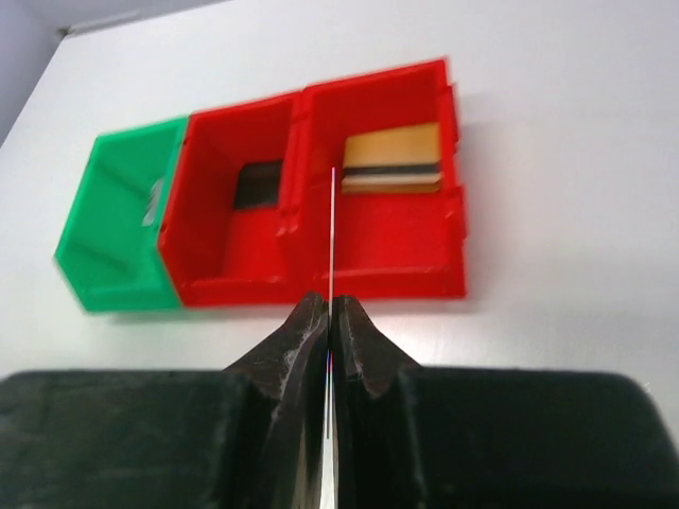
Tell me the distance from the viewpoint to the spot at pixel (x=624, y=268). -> About 29.0 cm.
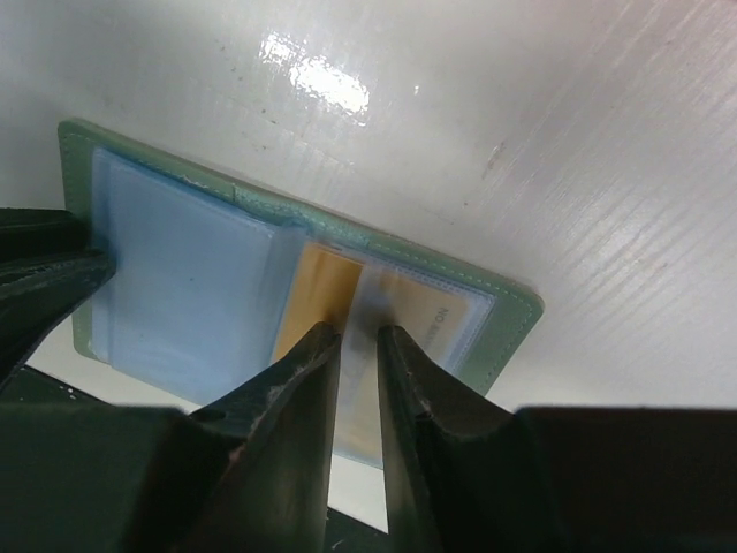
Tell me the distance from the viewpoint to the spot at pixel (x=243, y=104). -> About 12.0 cm.
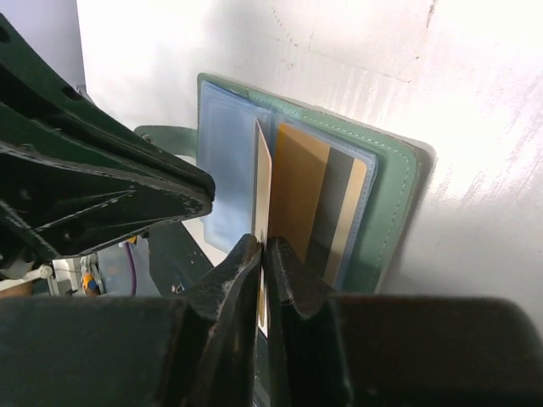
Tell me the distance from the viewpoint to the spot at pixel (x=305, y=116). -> About 14.4 cm.
